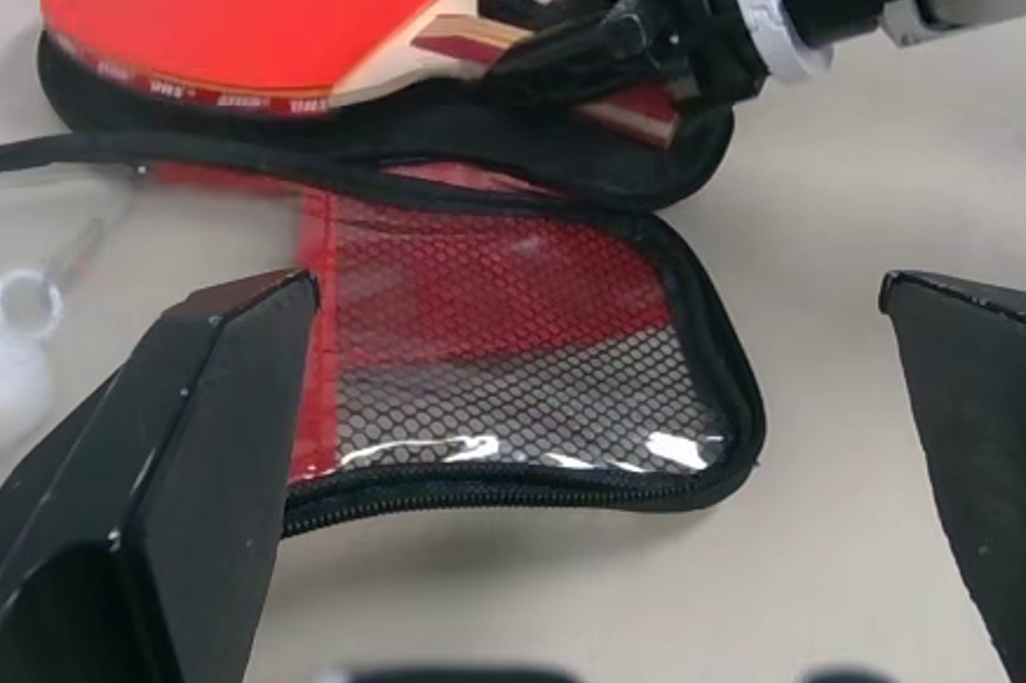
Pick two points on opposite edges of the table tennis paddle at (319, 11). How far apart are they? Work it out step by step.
Physical size ≈ 16.3 cm
Edges: (43, 11), (475, 11)
Apparent size = 475 - 43 = 432 px
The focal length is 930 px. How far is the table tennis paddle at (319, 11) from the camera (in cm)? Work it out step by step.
Depth = focal length * physical size / apparent size = 930 * 16.3 / 432 = 35.1 cm
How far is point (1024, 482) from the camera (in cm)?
7.6
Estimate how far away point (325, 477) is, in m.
0.21
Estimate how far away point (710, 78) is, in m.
0.28
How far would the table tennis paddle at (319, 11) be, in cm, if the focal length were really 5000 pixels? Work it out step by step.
Depth = focal length * physical size / apparent size = 5000 * 16.3 / 432 = 188.7 cm
